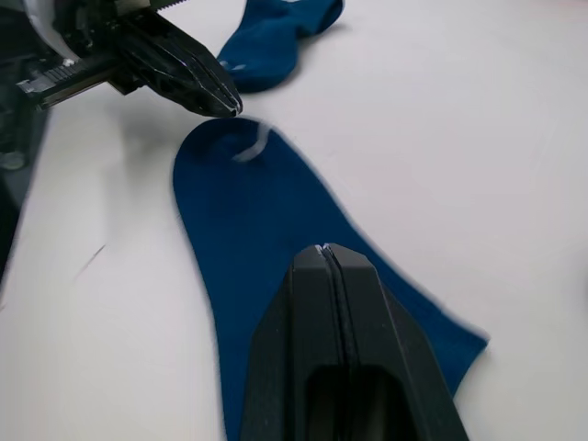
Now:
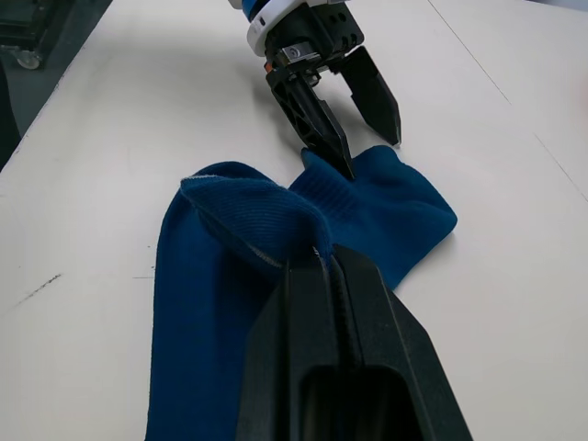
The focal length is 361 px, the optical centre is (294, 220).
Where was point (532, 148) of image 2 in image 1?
[474, 28]
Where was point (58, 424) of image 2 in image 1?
[143, 337]
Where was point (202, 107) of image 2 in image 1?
hidden
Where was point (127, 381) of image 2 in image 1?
[186, 294]
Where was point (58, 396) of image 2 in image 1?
[135, 321]
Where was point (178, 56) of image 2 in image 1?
hidden
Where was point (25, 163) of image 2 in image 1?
[44, 182]
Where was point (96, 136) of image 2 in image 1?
[94, 145]
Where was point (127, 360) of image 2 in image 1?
[180, 281]
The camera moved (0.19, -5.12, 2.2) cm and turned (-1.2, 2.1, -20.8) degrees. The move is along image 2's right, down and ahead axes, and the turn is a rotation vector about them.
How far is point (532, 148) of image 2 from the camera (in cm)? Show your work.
In image 1: (474, 28)
Lens distortion: small
Without the rotation = (474, 28) rotated by (1.2, -2.1, 20.8) degrees = (516, 96)
Disparity in y = 96 − 148 = -52 px
Pixels from centre = 96 − 220 = -124 px
Depth = (focal length × move down − pixels from centre × move ahead) ÷ disparity = (361 × (-5.12) − (-124) × 2.2) ÷ (-52) = (-1848.32 − (-272.8)) ÷ (-52) = -1575.52 ÷ (-52) = 30.3 cm
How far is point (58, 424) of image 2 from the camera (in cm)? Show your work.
In image 1: (143, 337)
Lens distortion: small
Without the rotation = (143, 337) rotated by (1.2, -2.1, 20.8) degrees = (97, 267)
Disparity in y = 267 − 424 = -157 px
Pixels from centre = 267 − 220 = 47 px
Depth = (focal length × move down − pixels from centre × move ahead) ÷ disparity = (361 × (-5.12) − 47 × 2.2) ÷ (-157) = (-1848.32 − 103.4) ÷ (-157) = -1951.72 ÷ (-157) = 12.4 cm
